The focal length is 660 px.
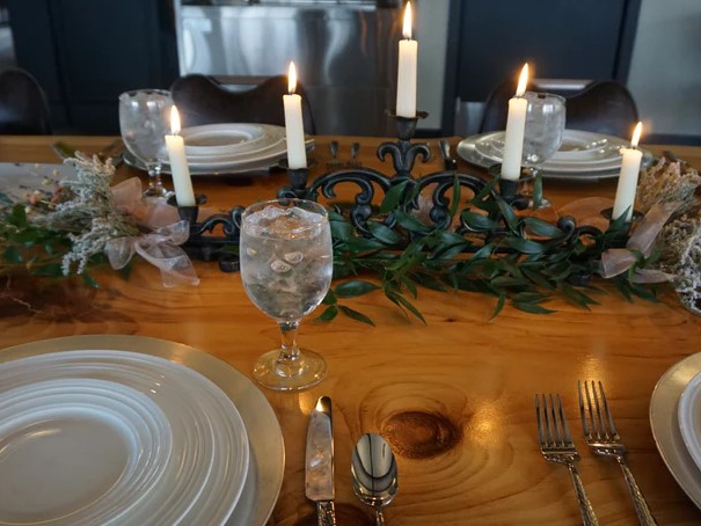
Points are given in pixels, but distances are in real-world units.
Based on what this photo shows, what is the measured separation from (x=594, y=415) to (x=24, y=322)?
600 millimetres

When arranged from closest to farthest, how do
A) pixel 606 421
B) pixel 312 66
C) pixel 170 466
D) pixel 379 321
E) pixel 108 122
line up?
pixel 170 466 → pixel 606 421 → pixel 379 321 → pixel 312 66 → pixel 108 122

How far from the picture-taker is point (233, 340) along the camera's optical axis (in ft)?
2.30

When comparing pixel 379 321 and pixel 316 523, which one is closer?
pixel 316 523

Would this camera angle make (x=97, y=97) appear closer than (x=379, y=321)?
No

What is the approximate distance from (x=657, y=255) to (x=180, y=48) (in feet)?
9.23

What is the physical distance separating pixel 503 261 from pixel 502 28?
2751 mm

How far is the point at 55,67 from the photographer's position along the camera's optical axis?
3622mm

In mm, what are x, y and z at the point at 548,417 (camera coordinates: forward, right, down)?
(586, 176, 137)

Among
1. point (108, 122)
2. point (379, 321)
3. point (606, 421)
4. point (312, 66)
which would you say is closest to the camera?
point (606, 421)

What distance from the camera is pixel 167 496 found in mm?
444

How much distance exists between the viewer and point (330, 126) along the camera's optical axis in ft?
10.7

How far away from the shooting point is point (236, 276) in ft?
2.76

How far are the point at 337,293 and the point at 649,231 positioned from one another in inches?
14.5

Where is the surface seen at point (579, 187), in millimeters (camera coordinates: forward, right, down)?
(1131, 392, -130)

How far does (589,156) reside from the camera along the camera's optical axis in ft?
3.93

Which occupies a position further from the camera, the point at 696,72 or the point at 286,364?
the point at 696,72

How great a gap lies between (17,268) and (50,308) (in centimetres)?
13

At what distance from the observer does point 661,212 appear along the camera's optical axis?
772 millimetres

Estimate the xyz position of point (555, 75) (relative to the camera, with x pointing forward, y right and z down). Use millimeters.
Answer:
(3301, 1023, -934)

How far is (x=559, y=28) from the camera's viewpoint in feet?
10.5

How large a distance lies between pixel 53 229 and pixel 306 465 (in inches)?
20.1

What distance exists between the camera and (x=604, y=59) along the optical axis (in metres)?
3.28
